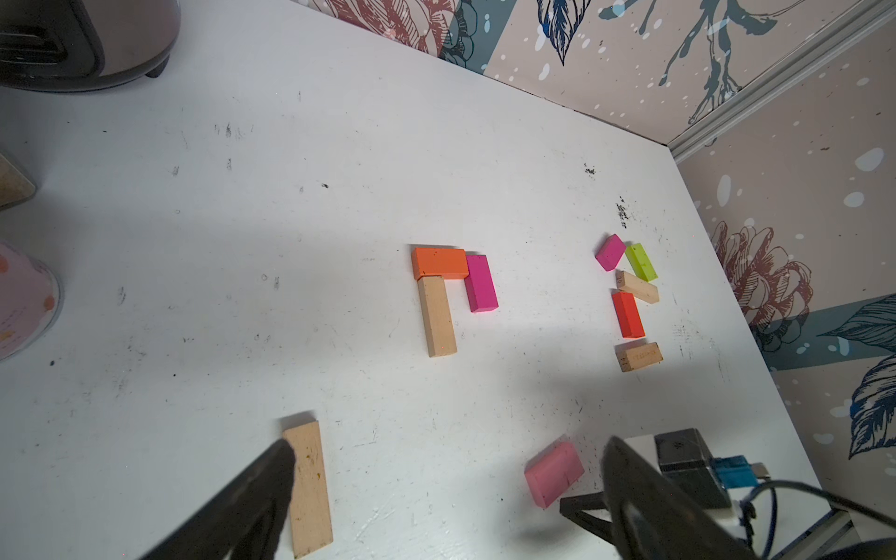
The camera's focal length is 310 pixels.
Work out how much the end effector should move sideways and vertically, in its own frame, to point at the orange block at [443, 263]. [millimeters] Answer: left 2mm; down 55mm
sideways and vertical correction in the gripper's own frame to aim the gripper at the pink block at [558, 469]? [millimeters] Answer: right 111mm; down 212mm
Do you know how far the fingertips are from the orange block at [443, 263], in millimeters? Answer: around 250mm
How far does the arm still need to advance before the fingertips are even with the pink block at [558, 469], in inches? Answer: around 5.2in
